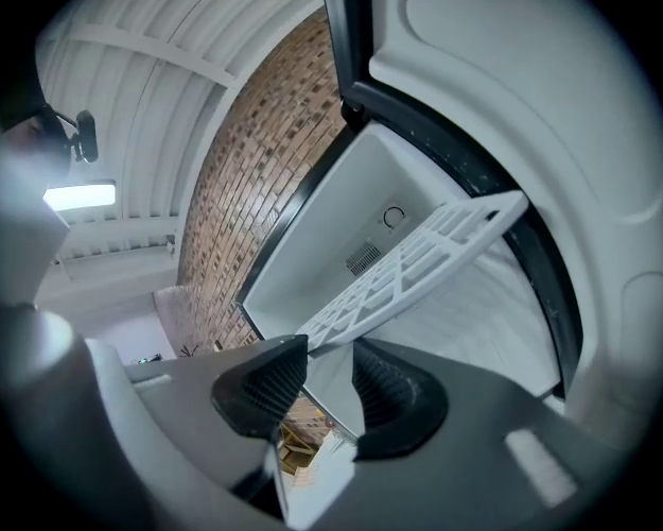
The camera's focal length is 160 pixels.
Checking the spot at column 256, row 262 against the spot at column 282, row 147, the farther from the camera turns out to be the spot at column 282, row 147.
Checking the spot at column 255, row 141 against the spot at column 409, row 131, the farther from the camera turns out to be the spot at column 255, row 141.
Checking the spot at column 280, row 234 against the spot at column 210, row 266, the farther from the camera turns out to be the spot at column 210, row 266.
